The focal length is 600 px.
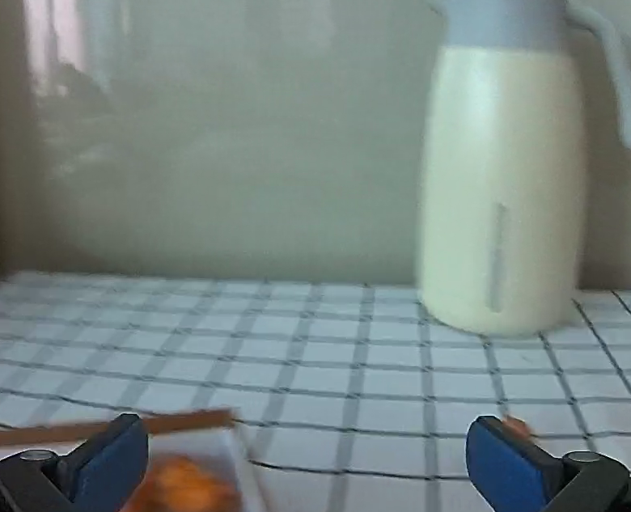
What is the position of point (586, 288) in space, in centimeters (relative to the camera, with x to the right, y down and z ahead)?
(27.1, 3.1, 56.1)

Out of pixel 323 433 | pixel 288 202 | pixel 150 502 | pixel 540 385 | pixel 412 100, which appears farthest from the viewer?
pixel 288 202

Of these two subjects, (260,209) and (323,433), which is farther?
(260,209)

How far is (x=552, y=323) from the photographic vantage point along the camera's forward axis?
44.8 cm

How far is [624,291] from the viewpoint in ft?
1.825

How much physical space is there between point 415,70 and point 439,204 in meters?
0.157

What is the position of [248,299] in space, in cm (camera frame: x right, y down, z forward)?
(-5.9, 3.8, 53.1)

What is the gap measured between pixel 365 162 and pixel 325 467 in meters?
0.330

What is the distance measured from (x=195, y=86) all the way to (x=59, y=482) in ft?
1.713

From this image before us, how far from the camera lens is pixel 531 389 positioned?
37.1 cm

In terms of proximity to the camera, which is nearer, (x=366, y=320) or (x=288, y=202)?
(x=366, y=320)

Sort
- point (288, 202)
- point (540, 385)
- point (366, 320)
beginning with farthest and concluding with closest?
point (288, 202) → point (366, 320) → point (540, 385)

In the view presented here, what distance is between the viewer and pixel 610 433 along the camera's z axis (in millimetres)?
318

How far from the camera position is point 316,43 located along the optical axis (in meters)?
0.540

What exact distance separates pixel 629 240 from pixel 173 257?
0.465m

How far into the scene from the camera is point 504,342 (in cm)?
43.8

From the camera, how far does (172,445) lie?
10.35 inches

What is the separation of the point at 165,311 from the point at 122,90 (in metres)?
0.237

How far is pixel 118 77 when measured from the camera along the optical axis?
574mm

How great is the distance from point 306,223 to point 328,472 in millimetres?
322

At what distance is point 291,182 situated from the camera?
57.8 centimetres

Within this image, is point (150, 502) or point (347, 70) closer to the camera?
point (150, 502)

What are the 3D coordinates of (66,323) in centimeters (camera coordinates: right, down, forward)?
(-21.0, 5.6, 47.8)
